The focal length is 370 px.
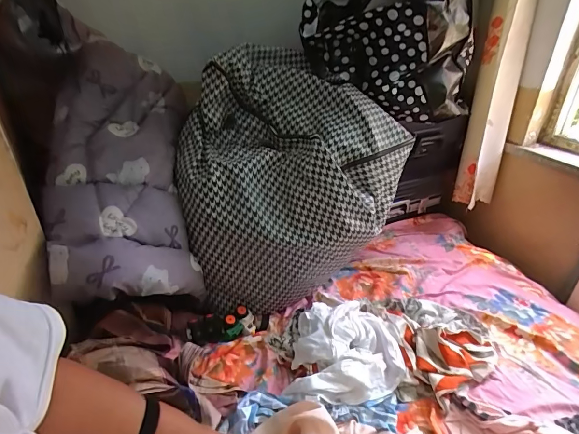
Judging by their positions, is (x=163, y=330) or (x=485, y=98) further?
(x=485, y=98)

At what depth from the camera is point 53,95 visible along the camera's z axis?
3.439 feet

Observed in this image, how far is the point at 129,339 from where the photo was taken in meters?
1.03

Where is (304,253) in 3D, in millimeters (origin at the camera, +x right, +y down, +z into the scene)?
(42, 103, 1035)

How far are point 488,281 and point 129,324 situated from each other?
1.19 meters

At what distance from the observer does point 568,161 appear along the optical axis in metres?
1.35

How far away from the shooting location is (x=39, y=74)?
103.1 centimetres

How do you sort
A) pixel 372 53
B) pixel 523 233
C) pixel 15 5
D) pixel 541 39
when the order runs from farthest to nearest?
pixel 523 233 > pixel 541 39 > pixel 372 53 > pixel 15 5

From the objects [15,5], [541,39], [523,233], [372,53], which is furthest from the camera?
[523,233]

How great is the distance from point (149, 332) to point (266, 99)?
768 millimetres

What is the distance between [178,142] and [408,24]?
0.75m

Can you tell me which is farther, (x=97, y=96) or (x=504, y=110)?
(x=504, y=110)

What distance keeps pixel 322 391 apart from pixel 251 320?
33.6cm

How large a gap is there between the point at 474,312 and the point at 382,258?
0.36 metres

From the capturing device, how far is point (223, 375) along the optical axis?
1.02m

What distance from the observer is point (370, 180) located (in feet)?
3.51

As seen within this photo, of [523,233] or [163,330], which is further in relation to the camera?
[523,233]

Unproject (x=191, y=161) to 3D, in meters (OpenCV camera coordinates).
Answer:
(-0.279, -0.159, 1.067)

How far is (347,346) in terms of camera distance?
100.1 cm

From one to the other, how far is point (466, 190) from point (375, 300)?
66.5 centimetres

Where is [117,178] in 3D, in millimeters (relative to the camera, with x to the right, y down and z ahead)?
(-462, -103, 1004)

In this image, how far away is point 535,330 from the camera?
1.12 metres

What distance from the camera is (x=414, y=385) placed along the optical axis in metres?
0.96
